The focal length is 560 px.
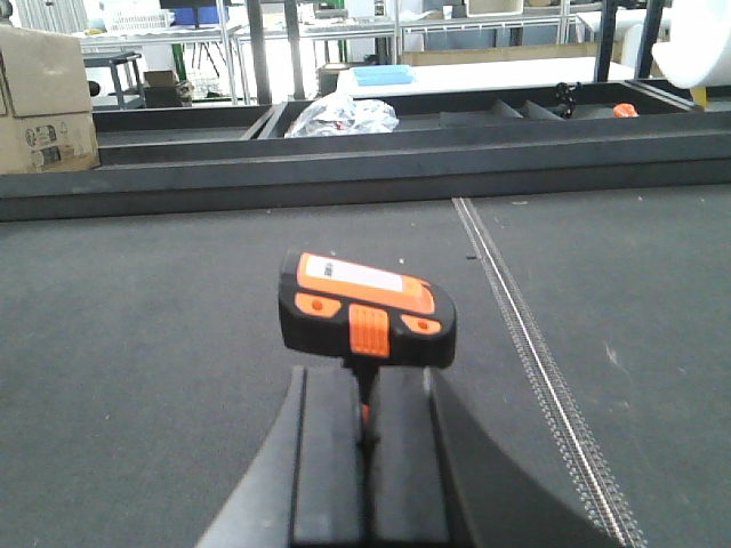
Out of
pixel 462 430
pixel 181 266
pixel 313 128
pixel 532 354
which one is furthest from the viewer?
pixel 313 128

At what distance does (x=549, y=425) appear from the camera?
1.454ft

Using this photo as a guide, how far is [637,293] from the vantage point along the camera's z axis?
1.991ft

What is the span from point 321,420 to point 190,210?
2.802ft

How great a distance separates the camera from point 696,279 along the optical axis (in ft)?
2.05

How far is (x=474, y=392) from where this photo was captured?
1.587 ft

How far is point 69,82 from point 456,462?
1143 mm

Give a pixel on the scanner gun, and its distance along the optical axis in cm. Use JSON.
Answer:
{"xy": [366, 312], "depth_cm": 29.6}

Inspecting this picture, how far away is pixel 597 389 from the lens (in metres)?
0.48

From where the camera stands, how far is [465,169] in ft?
2.85

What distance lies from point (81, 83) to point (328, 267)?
3.213 feet

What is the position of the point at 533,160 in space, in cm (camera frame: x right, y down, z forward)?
(26.1, -14.7, 86.3)

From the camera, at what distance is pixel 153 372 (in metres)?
0.54

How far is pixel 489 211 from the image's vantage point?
0.83 meters

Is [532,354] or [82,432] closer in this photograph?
[82,432]

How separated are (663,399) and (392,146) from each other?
0.74 m

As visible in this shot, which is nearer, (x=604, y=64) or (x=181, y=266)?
(x=181, y=266)

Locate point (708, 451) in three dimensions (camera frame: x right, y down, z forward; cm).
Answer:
(25.0, 14.1, 41.0)
